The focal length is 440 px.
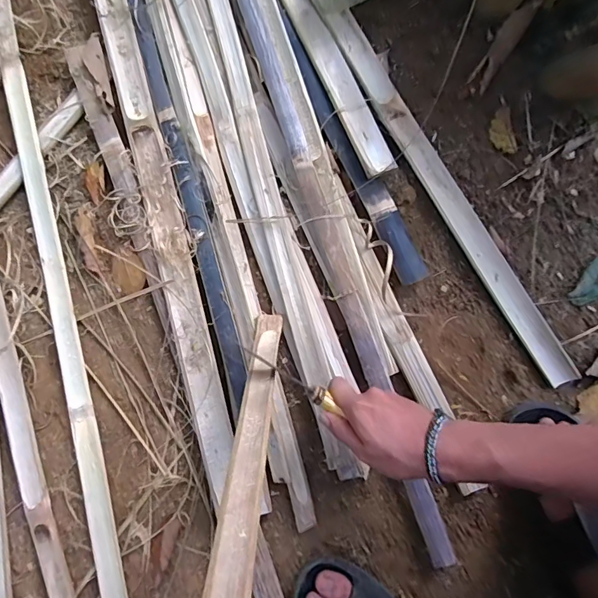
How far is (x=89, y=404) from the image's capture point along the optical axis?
54.1 cm

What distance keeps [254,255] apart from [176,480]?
0.296 metres

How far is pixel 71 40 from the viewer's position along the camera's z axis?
0.610 meters

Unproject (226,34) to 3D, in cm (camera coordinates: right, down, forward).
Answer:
(-10.1, -36.7, 58.5)

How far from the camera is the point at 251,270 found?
1.901 ft

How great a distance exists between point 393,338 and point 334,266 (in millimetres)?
116

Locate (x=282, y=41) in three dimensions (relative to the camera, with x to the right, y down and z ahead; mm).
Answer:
(-24, -350, 580)

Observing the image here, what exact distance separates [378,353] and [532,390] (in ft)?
0.697

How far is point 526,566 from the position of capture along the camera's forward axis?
1.672ft

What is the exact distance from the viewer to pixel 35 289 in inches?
22.05

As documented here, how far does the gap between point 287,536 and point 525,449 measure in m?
0.315

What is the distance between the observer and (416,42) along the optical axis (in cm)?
60.6

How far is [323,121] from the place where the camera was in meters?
0.579

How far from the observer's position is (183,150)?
1.868 ft

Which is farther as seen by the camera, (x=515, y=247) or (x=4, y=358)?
(x=515, y=247)

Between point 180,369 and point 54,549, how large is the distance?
251 millimetres

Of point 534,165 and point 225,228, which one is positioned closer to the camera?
point 225,228

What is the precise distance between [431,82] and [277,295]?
1.187ft

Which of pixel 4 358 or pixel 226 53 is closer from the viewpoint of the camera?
pixel 4 358

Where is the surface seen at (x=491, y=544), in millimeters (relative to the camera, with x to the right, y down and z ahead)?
(212, 273, 527)

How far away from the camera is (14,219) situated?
1.883 ft
